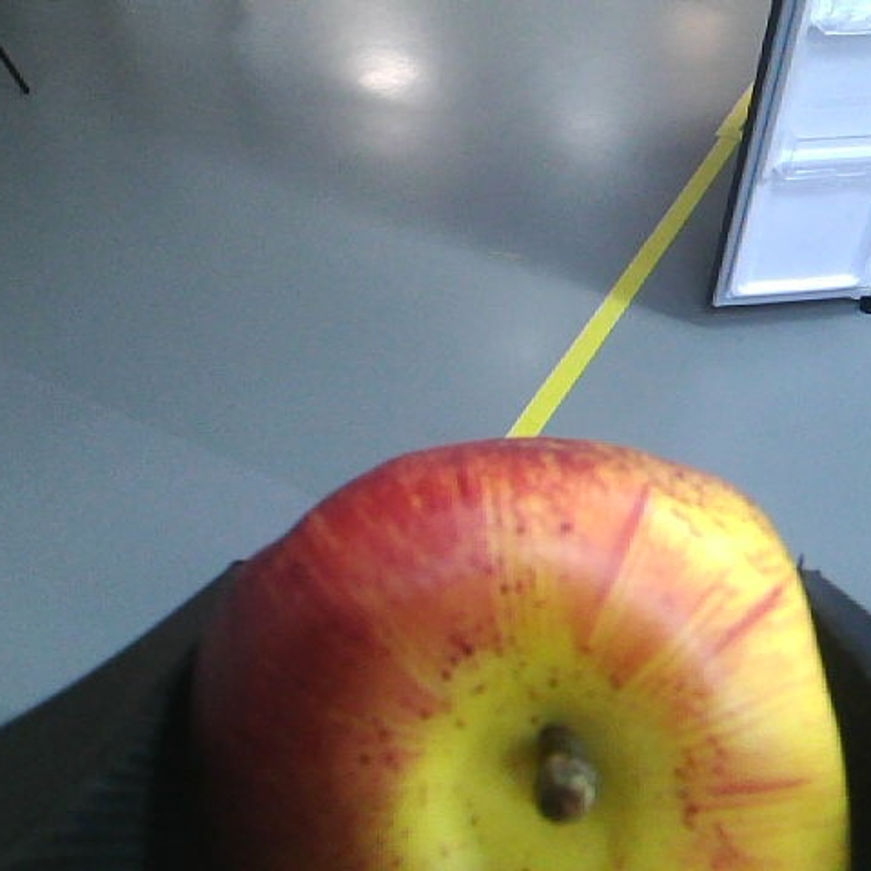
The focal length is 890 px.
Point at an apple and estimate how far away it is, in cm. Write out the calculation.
Location: (521, 654)
Edge pixels: (198, 654), (817, 654)
Apparent size = 817 - 198 = 619 px
Physical size ≈ 6.3 cm
Depth = focal length × physical size / apparent size = 890 × 6.3 / 619 = 9.1 cm
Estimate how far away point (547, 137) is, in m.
2.553
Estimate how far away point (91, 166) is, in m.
2.412
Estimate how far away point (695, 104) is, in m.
2.699
